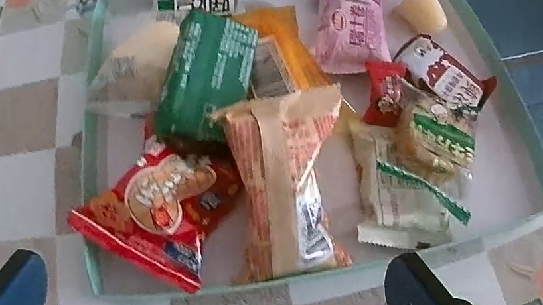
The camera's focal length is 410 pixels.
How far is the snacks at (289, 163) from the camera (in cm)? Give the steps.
Physical span: about 8.7 cm
Endpoints: (278, 96), (308, 269)
Span in pixels = sqrt((308 - 278)^2 + (269 - 96)^2) = 176 px
Distance = focal length * physical span / span in pixels = 410 * 8.7 / 176 = 20.3 cm
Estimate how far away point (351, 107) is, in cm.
25.7
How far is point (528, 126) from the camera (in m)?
0.23
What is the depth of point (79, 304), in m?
0.21
